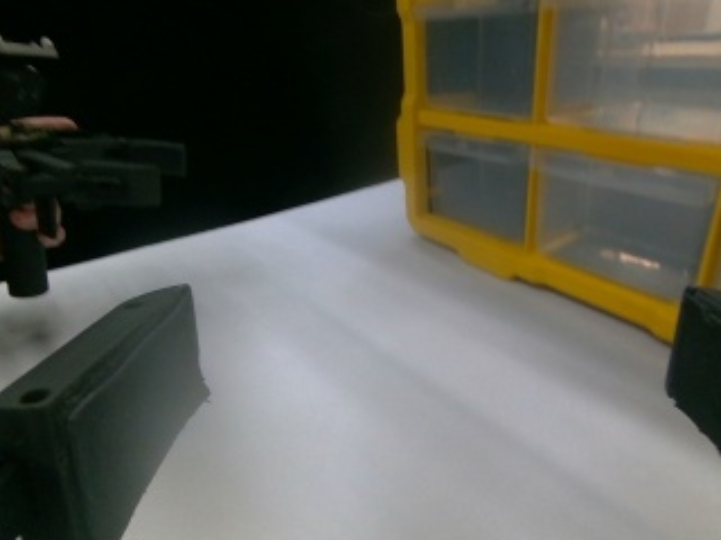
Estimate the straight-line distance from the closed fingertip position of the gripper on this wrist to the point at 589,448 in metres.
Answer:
0.165

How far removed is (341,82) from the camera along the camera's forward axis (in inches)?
54.39

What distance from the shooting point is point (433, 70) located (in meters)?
0.395

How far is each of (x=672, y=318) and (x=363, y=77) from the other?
4.254 feet

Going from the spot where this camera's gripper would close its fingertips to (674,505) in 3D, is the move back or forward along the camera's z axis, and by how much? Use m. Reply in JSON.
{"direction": "forward", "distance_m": 0.081}

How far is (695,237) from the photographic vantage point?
0.261 m

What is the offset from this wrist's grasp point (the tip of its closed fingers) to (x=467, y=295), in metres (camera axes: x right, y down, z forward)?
(0.065, 0.013, 0.250)

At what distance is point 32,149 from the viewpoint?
30.4 cm

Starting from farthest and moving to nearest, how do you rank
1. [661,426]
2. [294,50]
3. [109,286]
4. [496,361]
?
[294,50] → [109,286] → [496,361] → [661,426]

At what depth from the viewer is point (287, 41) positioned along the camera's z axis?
1.260m

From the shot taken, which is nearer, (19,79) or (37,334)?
(19,79)

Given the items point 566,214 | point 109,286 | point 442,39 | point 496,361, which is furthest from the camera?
point 109,286

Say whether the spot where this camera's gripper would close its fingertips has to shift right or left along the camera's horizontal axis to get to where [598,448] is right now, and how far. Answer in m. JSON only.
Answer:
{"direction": "right", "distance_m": 0.097}

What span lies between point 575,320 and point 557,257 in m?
0.051

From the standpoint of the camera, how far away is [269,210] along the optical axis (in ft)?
4.485

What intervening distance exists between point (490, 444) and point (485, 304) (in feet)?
0.436

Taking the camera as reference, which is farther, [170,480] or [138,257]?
[138,257]

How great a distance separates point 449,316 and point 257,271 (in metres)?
0.180

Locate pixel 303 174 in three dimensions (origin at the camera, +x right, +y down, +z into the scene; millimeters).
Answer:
(-160, -271, 1396)

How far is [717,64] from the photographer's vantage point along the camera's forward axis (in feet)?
0.754

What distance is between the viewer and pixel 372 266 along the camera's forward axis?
0.421 meters

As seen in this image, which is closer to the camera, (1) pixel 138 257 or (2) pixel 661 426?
(2) pixel 661 426

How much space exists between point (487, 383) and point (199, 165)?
1.108 meters

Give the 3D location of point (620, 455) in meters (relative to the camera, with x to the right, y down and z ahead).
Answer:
(0.120, 0.086, 0.218)

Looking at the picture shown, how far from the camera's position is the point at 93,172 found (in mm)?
279

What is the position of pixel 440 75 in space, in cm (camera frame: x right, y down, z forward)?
(6.5, -15.7, 39.1)

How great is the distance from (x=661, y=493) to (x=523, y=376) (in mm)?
90
